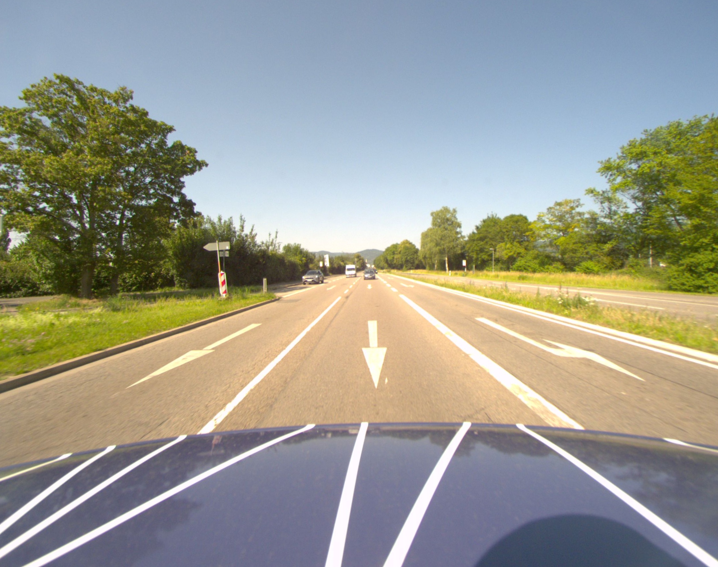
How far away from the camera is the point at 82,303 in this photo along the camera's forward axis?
55.3 feet

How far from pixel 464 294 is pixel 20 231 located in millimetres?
21131

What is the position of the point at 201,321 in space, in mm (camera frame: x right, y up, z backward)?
(-5084, -1206, -10034)

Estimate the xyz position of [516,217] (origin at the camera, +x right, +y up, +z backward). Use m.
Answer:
(35.01, 14.60, -65.90)

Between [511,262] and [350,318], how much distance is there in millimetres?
58686

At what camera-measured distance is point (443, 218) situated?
3097 inches

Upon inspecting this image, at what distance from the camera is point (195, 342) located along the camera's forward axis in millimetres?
7518

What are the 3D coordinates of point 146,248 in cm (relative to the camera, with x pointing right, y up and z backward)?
(-1295, 217, -1878)

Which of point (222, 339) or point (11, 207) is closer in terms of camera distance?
point (222, 339)

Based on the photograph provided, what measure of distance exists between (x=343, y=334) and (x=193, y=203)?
65.8ft

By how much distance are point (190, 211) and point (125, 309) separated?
1339 centimetres

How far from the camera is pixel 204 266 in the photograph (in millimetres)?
26577

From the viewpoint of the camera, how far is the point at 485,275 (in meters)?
49.6

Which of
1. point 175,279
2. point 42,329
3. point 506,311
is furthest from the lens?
point 175,279

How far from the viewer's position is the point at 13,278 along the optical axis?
20061 millimetres

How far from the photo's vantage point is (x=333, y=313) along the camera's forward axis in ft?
38.1

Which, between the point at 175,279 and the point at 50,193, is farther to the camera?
the point at 175,279

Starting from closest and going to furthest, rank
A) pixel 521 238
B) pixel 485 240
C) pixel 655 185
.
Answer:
1. pixel 655 185
2. pixel 521 238
3. pixel 485 240

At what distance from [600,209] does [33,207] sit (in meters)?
54.2

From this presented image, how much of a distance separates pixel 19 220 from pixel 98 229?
227 inches

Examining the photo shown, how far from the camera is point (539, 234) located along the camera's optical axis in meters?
47.7

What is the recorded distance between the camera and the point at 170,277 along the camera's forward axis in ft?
83.5

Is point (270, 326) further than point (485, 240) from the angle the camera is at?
No
